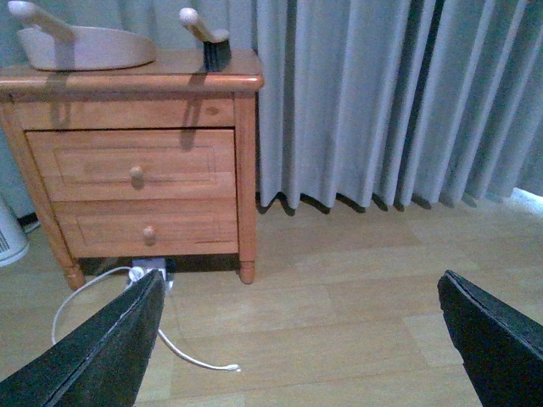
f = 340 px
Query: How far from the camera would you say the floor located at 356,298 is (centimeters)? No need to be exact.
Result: 85
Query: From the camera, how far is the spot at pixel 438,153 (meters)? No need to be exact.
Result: 0.96
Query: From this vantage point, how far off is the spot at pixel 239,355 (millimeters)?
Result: 696
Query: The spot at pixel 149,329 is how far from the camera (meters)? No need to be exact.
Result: 0.09
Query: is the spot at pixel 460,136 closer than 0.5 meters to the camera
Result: no
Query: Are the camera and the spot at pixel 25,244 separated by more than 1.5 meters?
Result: no
